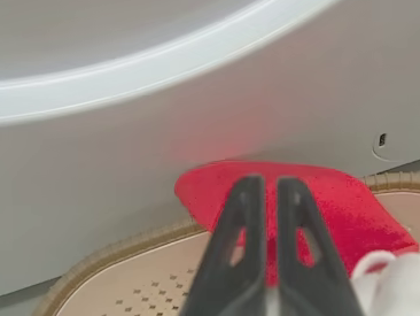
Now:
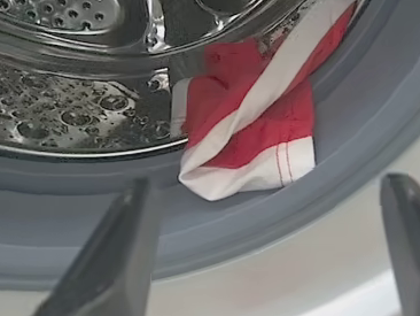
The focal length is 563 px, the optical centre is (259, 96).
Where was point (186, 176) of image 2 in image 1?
out of view
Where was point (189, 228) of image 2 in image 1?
out of view
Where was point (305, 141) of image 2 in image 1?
out of view
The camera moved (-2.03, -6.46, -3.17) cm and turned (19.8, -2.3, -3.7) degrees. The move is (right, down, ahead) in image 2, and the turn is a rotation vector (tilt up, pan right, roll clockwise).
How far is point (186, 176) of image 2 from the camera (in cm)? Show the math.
Match in image 1: out of view, so can't triangulate
Depth by eye ≈ 25.4 cm
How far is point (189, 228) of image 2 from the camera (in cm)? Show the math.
Match in image 1: out of view, so can't triangulate
Depth by eye ≈ 24.1 cm
